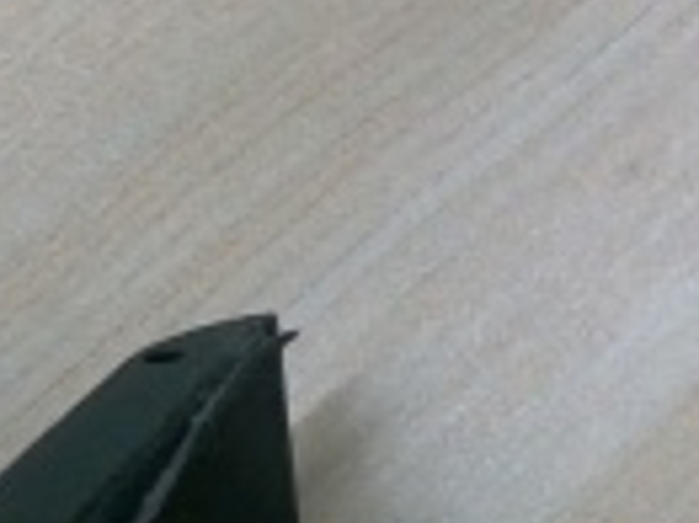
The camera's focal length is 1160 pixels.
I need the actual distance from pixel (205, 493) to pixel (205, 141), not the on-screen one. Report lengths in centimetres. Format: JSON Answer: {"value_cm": 5.7}
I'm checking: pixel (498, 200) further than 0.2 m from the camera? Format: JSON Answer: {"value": false}
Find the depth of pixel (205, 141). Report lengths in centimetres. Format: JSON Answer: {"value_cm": 12.9}
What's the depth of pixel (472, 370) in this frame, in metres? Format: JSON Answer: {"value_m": 0.113}
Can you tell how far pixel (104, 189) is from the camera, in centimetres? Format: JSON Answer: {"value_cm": 12.9}
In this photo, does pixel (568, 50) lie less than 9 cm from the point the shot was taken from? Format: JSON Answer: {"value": false}
